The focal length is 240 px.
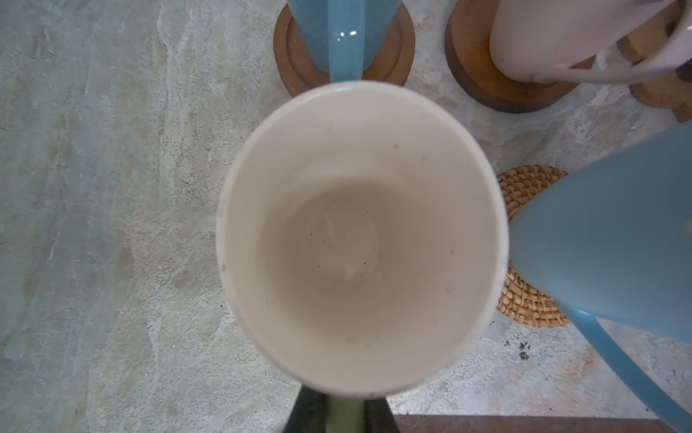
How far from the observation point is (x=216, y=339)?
0.585 feet

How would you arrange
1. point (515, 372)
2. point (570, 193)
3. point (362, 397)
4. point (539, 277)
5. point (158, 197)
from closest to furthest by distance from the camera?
point (362, 397), point (570, 193), point (539, 277), point (515, 372), point (158, 197)

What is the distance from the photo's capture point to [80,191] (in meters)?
0.194

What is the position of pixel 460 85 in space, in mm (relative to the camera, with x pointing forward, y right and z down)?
(193, 100, -107)

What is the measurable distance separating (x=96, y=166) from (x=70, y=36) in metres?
0.114

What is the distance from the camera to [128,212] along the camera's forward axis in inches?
7.51

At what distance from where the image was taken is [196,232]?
0.187m

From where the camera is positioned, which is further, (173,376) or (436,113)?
(173,376)

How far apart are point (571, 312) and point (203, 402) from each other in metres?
0.247

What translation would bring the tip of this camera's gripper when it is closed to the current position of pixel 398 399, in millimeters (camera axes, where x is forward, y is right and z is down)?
(75, 45, 59)

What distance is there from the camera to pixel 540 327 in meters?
0.169

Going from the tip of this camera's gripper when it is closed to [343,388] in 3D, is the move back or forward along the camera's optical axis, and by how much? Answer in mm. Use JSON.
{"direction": "back", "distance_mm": 31}

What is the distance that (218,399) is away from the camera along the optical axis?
6.84 inches

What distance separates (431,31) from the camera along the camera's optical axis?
0.654ft

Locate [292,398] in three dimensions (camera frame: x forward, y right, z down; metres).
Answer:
(0.172, -0.029, 0.111)

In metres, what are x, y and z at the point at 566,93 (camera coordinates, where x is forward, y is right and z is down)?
(0.179, 0.170, -0.094)

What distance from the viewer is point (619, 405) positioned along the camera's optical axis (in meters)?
0.166

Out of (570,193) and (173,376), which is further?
(173,376)

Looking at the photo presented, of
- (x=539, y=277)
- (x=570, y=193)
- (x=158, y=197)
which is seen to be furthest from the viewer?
(x=158, y=197)

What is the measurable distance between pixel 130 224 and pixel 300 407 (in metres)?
0.198

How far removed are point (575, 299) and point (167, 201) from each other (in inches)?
10.69

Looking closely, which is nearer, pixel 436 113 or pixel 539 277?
pixel 436 113

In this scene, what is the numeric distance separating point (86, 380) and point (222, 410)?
0.105 meters

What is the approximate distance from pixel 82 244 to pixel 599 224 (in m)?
0.318

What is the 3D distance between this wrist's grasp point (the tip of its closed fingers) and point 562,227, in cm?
12.7

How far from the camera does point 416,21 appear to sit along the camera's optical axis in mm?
201

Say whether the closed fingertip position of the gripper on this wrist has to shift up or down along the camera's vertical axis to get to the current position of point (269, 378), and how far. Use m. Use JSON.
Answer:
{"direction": "down", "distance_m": 0.048}
